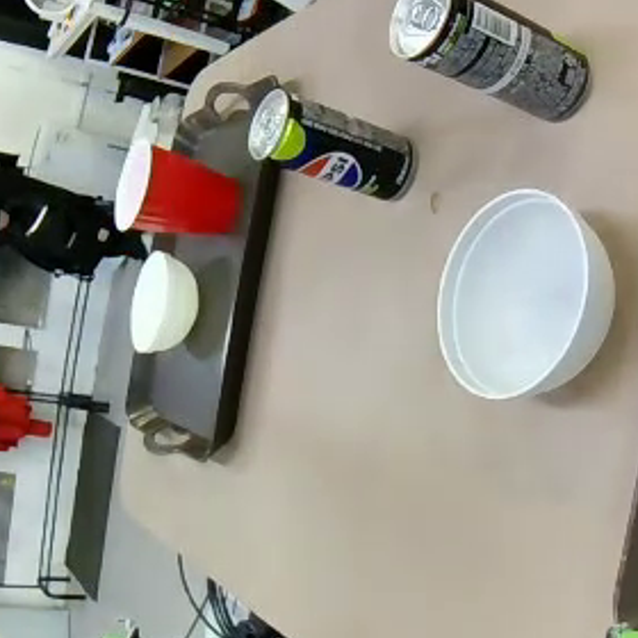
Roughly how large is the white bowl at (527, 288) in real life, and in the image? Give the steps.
Physical size ≈ 11.1 cm
Edge pixels: (526, 190), (526, 393)
Size in pixels = 393 − 190 = 203 px
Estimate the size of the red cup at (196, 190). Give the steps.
Physical size ≈ 12.3 cm
Edge pixels: (120, 182), (240, 196)
Size in pixels = √((240 − 120)² + (196 − 182)²) = 121 px
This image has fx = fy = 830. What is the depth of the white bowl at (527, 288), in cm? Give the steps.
Distance = focal length × physical size ÷ size in pixels = 830 × 11.1 ÷ 203 = 45.4 cm
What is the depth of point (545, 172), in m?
0.476
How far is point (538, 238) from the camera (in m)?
0.452
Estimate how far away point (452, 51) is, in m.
0.401
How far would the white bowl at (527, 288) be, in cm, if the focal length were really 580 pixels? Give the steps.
Distance = focal length × physical size ÷ size in pixels = 580 × 11.1 ÷ 203 = 31.7 cm
